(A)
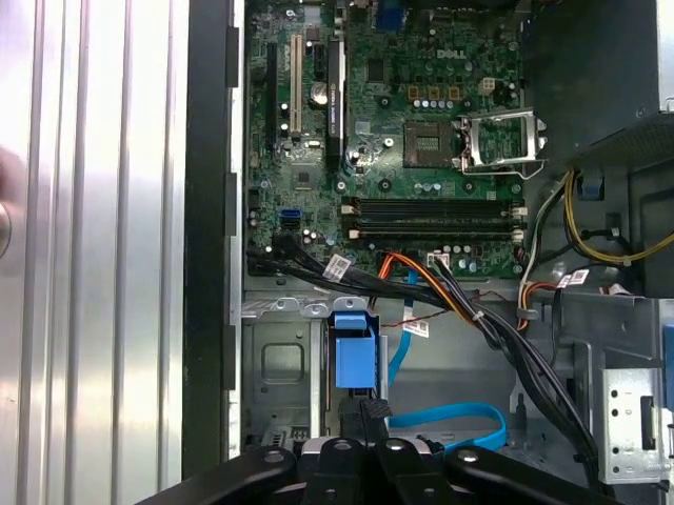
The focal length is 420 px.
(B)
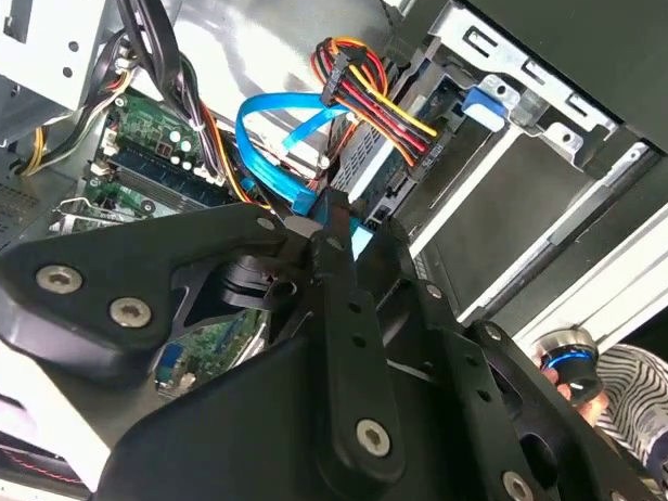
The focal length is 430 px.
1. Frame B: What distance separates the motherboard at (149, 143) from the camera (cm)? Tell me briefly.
Roughly 31.7 cm.
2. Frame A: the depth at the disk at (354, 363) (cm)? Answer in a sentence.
It's roughly 22.0 cm from the lens.
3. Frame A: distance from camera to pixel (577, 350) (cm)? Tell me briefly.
About 37.1 cm from the camera.
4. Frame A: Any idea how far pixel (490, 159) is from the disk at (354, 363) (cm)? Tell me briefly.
Somewhere around 24.4 cm.
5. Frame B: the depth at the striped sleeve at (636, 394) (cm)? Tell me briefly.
69.7 cm or so.
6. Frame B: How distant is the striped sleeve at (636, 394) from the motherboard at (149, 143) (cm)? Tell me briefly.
About 80.0 cm apart.
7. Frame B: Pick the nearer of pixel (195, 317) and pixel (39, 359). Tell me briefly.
Pixel (39, 359).
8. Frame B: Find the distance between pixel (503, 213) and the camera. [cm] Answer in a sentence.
Pixel (503, 213) sits about 25.8 cm away.
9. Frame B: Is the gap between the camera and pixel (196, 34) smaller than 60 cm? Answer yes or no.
Yes
